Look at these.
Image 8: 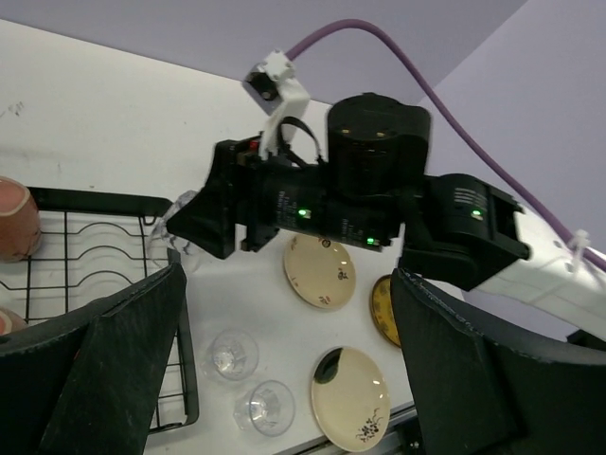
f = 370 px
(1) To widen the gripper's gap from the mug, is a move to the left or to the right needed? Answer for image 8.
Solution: Right.
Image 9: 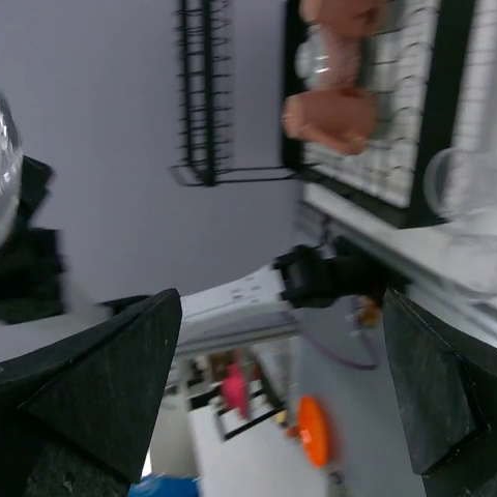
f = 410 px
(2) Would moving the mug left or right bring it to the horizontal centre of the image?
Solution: Left.
